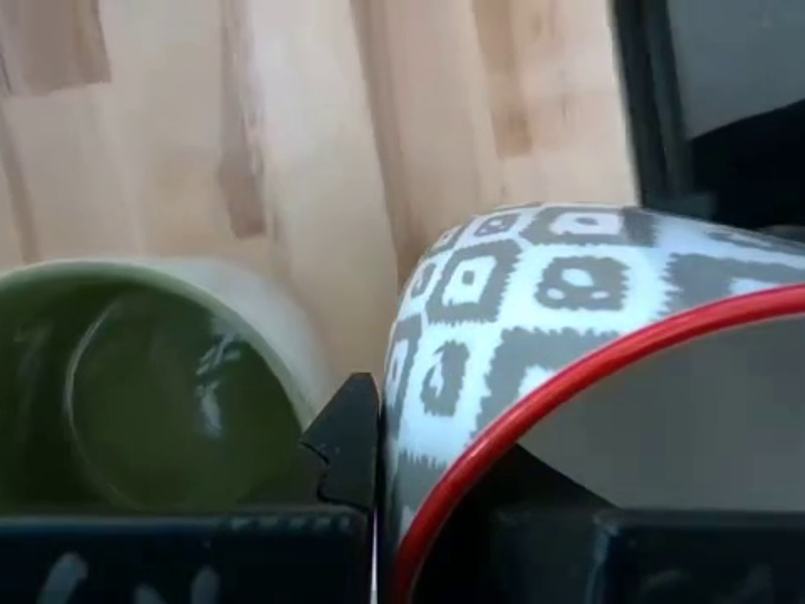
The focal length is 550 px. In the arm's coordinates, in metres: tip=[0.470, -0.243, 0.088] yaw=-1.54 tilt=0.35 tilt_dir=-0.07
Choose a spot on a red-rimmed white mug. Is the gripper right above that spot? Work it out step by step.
Red-rimmed white mug: pixel (688, 326)
Where the gripper would land: (368, 358)
Offset right in the picture ≈ 0.025 m
Offset up in the picture ≈ 0.017 m
Picture right, in the arm's axes = (cos(yaw), sin(yaw)) = (cos(-1.54), sin(-1.54)) = (0.031, -1.000)
Picture up, in the arm's axes = (-sin(yaw), cos(yaw)) = (1.000, 0.031)
Move = offset right × picture right + offset up × picture up = 0.025 × (0.031, -1.000) + 0.017 × (1.000, 0.031) = (0.018, -0.024) m
Target = tip + move = (0.470, -0.243) + (0.018, -0.024) = (0.488, -0.267) m
Distance to move = √(0.018² + (-0.024)²) = 0.030 m
Lined up (within 0.02 m)? 0.030 ≥ 0.02, so no
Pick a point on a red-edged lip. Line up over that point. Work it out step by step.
Red-edged lip: pixel (789, 301)
Where the gripper would land: (368, 358)
Offset right in the picture ≈ 0.036 m
Offset up in the picture ≈ 0.020 m
Picture right, in the arm's axes = (cos(yaw), sin(yaw)) = (cos(-1.54), sin(-1.54)) = (0.031, -1.000)
Picture up, in the arm's axes = (-sin(yaw), cos(yaw)) = (1.000, 0.031)
Move = offset right × picture right + offset up × picture up = 0.036 × (0.031, -1.000) + 0.020 × (1.000, 0.031) = (0.021, -0.035) m
Target = tip + move = (0.470, -0.243) + (0.021, -0.035) = (0.491, -0.278) m
Distance to move = √(0.021² + (-0.035)²) = 0.041 m
Lined up before the move (within 0.02 m)? 0.041 ≥ 0.02, so no
